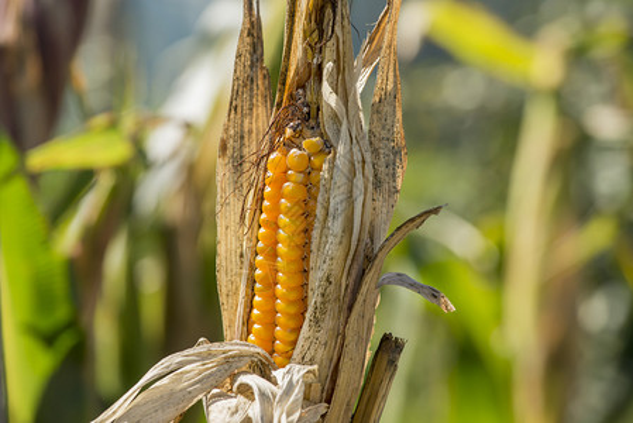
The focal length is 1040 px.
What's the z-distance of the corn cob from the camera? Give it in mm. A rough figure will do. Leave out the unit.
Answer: 469
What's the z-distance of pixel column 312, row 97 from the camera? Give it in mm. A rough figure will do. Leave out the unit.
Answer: 483
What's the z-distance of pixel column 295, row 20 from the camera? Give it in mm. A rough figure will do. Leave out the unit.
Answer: 478
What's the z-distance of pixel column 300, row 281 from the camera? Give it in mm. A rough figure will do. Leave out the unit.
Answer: 472
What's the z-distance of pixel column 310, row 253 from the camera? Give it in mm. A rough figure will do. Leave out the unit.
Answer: 469
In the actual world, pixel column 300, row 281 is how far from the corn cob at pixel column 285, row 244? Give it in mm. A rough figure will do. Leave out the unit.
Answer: 18
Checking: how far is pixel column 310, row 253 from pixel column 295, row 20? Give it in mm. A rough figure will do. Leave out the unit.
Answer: 107
